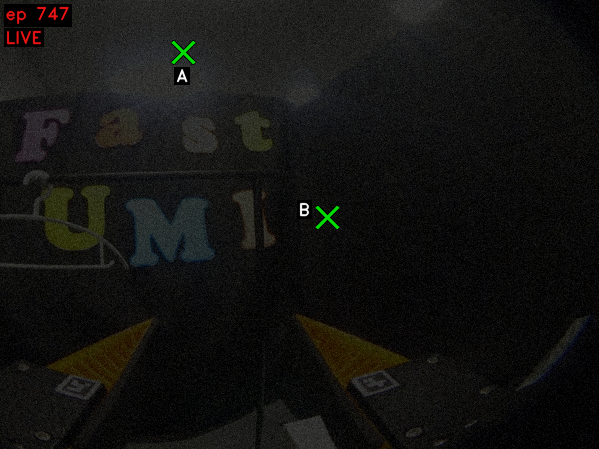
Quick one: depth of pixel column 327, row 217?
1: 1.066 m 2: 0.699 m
1
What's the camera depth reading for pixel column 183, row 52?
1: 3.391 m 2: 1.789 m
2
